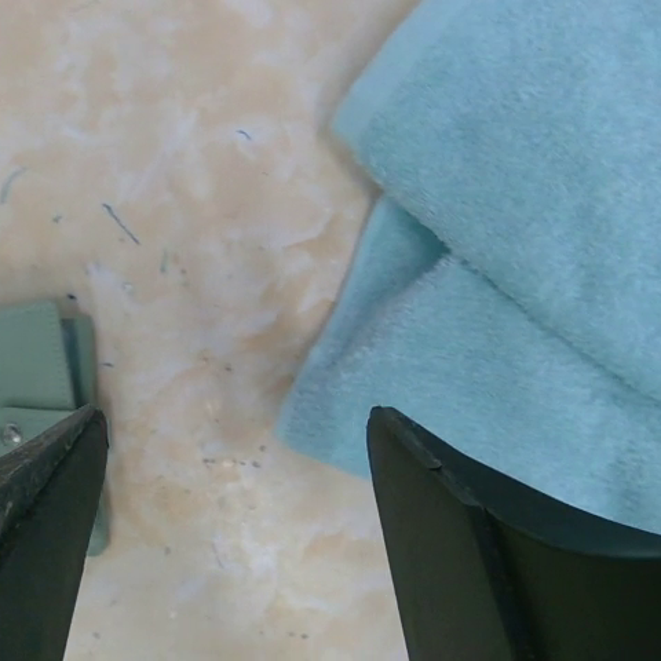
(1) how much do we shift the wrist sideways to center the fingers on the light blue towel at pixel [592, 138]
[mm] No need to be exact. Write numbers in words.
Solution: One hundred twenty-two millimetres right.
(2) What's the remaining forward stroke to the light blue towel, in mm? No need to be exact. Write numbers in words.
Solution: One hundred four millimetres.
